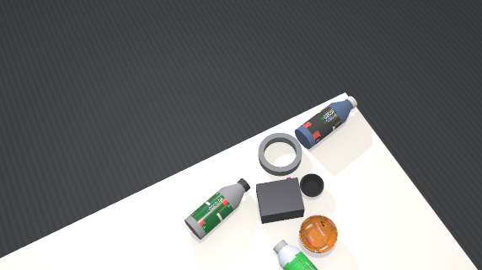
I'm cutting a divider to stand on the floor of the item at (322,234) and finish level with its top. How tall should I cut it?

3 centimetres

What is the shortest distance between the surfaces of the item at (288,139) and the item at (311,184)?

3 centimetres

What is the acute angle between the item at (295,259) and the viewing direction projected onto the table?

35°

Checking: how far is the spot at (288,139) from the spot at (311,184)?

12 centimetres

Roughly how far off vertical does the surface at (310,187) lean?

89°

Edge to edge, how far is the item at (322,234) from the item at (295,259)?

1 centimetre

